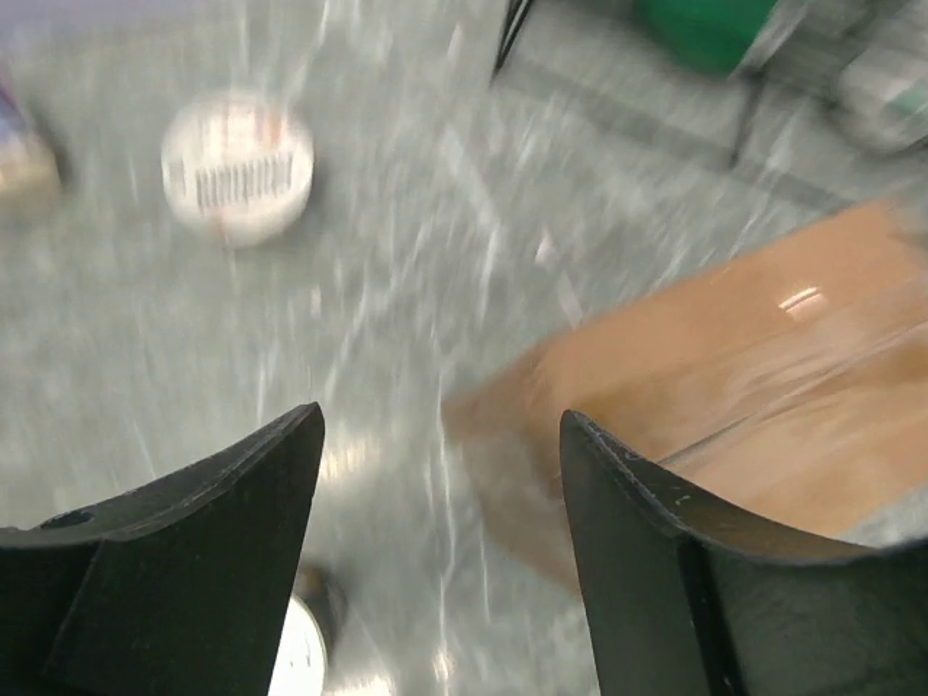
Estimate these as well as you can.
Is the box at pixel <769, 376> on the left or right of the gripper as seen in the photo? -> Right, as far as I can tell.
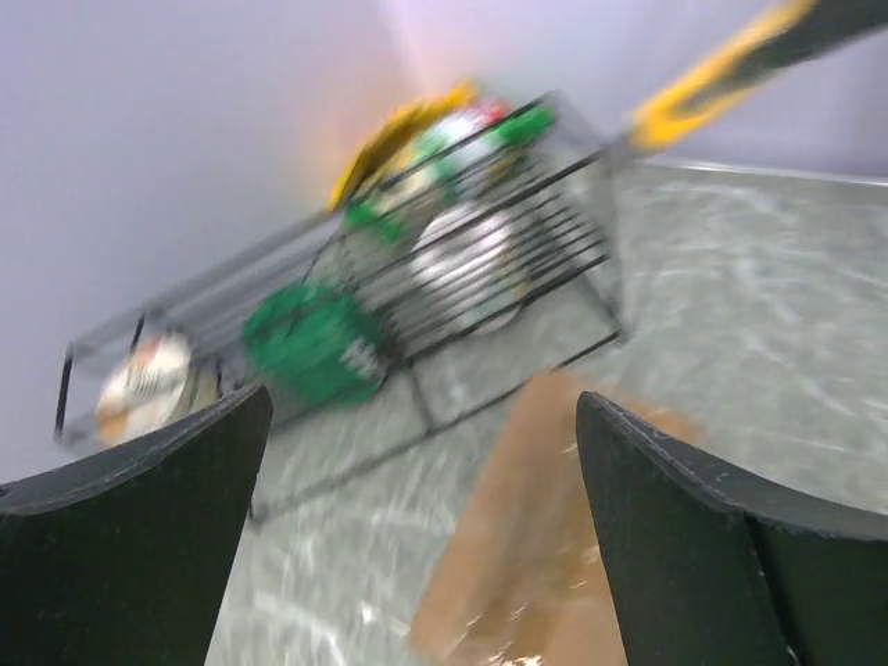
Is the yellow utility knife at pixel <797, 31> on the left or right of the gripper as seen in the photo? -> Right, as far as I can tell.
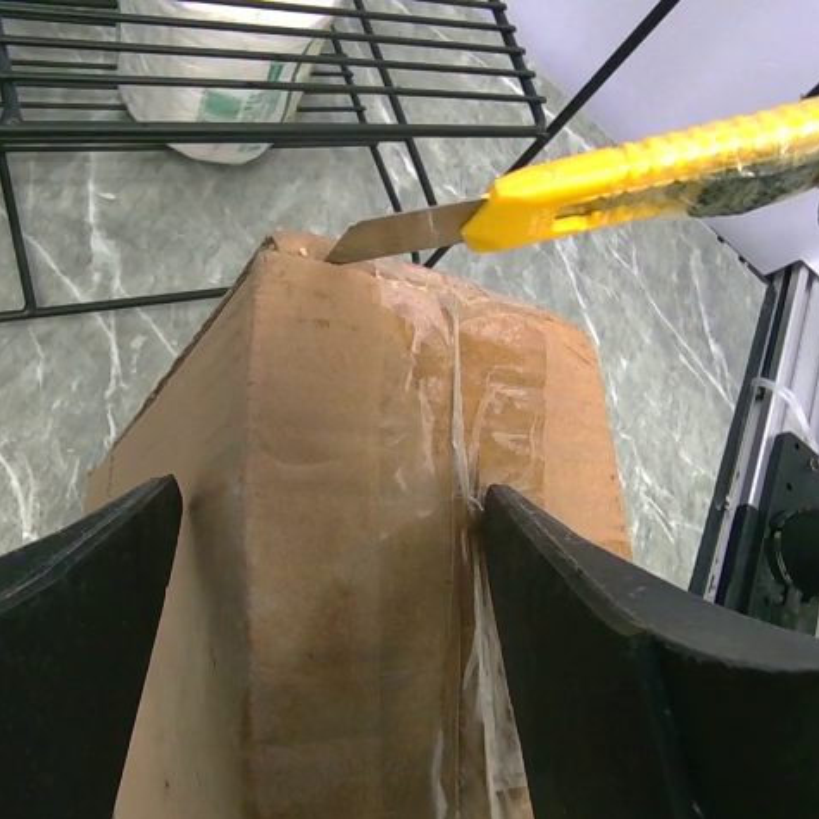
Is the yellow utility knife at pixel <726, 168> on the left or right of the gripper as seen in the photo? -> Right, as far as I can tell.
